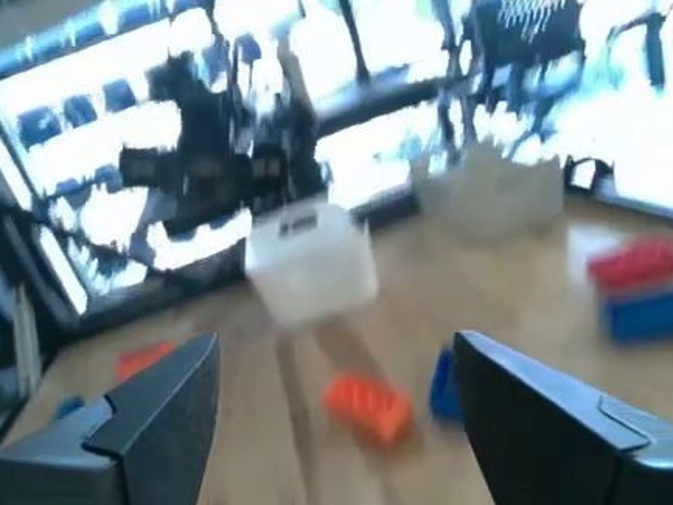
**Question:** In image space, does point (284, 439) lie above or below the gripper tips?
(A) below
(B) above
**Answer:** (A) below

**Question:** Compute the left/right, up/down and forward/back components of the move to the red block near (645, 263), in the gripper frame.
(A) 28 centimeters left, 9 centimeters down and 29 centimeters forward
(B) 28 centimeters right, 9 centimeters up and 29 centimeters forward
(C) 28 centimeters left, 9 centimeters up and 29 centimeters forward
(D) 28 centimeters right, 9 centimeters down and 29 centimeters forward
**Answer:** (D) 28 centimeters right, 9 centimeters down and 29 centimeters forward

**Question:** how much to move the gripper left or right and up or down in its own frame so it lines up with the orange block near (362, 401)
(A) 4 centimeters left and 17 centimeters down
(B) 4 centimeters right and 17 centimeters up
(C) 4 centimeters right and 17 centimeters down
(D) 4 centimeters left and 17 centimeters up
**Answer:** (C) 4 centimeters right and 17 centimeters down

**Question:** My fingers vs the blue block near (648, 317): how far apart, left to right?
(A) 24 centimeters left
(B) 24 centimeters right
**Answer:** (B) 24 centimeters right

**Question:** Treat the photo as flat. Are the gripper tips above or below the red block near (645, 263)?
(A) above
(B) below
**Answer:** (B) below

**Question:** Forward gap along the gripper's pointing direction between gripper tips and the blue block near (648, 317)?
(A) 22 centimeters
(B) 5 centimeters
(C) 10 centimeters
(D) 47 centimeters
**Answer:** (A) 22 centimeters

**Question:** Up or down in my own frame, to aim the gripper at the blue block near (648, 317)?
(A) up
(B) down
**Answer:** (B) down

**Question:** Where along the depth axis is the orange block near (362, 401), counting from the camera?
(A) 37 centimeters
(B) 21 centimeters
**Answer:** (A) 37 centimeters

